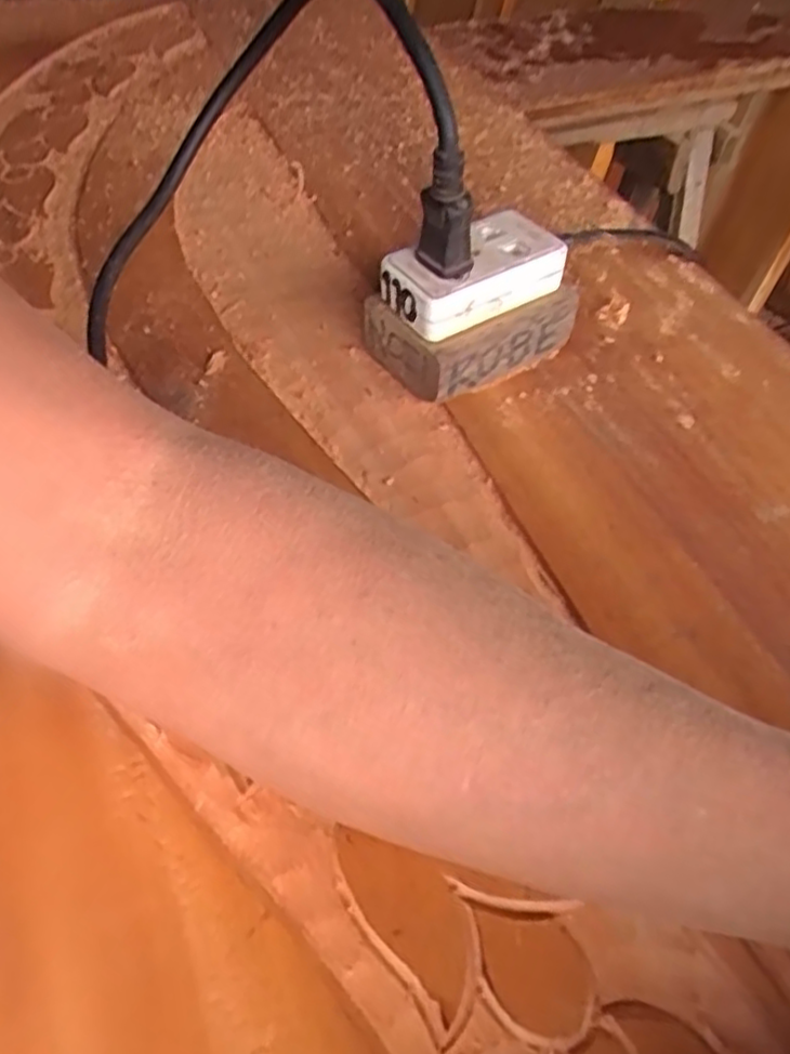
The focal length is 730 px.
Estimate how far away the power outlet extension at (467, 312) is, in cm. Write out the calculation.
Edges: (362, 333), (568, 253)
Physical size ≈ 10.4 cm
Size in pixels = √((568 - 362)² + (333 - 253)²) = 221 px
Distance = focal length · physical size / size in pixels = 730 · 10.4 / 221 = 34.4 cm
